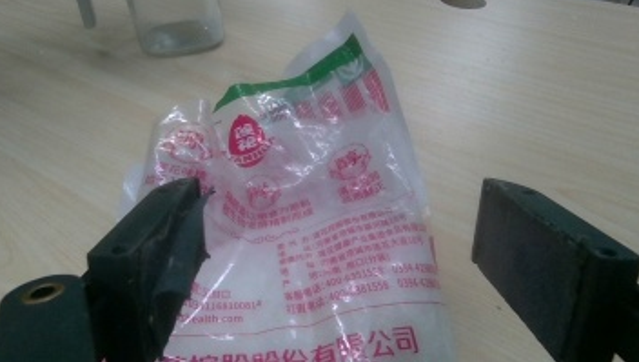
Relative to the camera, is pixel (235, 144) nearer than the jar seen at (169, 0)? yes
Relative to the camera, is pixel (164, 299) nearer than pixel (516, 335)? yes
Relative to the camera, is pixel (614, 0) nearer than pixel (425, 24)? no
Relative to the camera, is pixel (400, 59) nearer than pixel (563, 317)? no
